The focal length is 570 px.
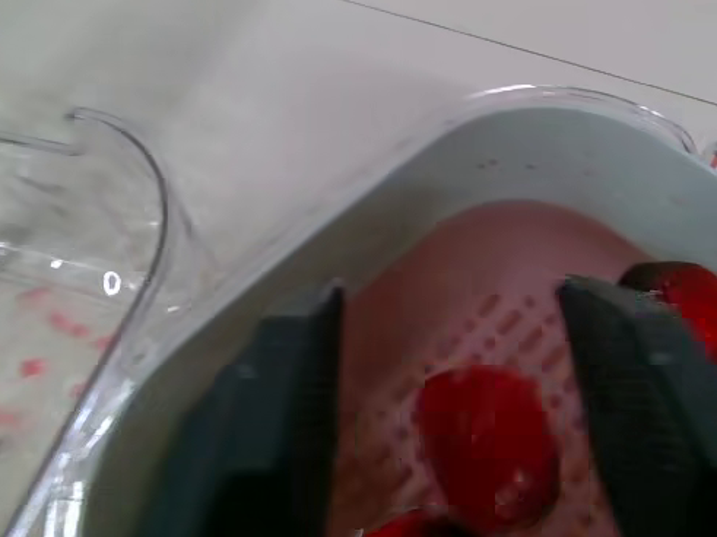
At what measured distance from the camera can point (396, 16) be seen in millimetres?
243

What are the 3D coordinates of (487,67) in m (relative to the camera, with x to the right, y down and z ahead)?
(0.051, -0.080, 0.223)

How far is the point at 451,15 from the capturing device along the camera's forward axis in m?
0.240

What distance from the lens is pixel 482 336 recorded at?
0.468 feet

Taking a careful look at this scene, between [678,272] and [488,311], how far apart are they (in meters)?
0.045

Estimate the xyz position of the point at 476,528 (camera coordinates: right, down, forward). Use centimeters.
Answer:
(2.3, 5.1, 11.3)

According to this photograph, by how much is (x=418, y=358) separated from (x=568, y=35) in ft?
0.528

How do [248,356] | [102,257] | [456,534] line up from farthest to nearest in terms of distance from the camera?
[102,257]
[456,534]
[248,356]

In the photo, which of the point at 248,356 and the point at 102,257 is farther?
the point at 102,257

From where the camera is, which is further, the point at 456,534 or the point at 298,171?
the point at 298,171

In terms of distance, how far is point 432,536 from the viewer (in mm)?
108

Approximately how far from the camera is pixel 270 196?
20.2cm

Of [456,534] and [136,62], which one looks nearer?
[456,534]

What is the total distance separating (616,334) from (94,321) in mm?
165

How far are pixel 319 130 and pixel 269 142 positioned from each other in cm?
1.9

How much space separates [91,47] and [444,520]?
245 mm

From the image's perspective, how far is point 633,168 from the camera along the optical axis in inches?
4.90

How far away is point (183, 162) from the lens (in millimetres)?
217

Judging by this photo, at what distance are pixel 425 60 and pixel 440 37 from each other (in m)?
0.015

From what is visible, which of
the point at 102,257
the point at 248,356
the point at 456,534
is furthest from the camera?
the point at 102,257

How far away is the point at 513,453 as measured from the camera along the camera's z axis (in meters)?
0.112

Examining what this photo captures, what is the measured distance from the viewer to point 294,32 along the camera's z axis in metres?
0.245

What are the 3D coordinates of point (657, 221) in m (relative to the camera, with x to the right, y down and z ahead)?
(0.069, -0.011, 0.126)
